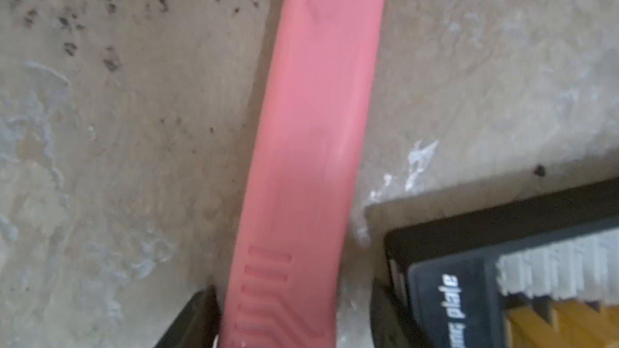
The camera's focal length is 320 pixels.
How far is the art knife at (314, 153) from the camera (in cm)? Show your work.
True size: about 2.8 cm
Endpoints: (255, 146), (360, 160)
Size in pixels = sqrt((360 - 255)^2 + (160 - 146)^2) = 106 px
Distance = focal length * true size / size in pixels = 320 * 2.8 / 106 = 8.5 cm
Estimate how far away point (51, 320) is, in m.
0.098
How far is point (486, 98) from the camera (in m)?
0.094
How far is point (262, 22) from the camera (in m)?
0.089
